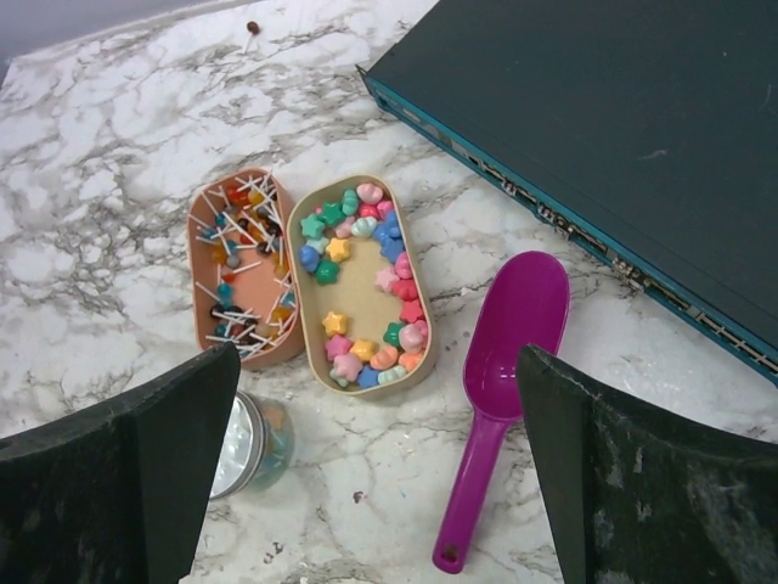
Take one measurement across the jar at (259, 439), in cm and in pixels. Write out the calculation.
Physical span: about 6.8 cm
Edge pixels: (248, 486), (269, 400)
Span in the image = sqrt((269 - 248)^2 + (486 - 400)^2) = 89 px
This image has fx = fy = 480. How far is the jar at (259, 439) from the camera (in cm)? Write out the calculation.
Depth = focal length * physical span / span in the image = 480 * 6.8 / 89 = 36.7 cm
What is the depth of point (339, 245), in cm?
43.1
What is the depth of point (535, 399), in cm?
12.9
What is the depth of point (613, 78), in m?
0.38
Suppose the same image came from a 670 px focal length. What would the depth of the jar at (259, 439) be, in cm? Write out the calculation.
Depth = focal length * physical span / span in the image = 670 * 6.8 / 89 = 51.2 cm
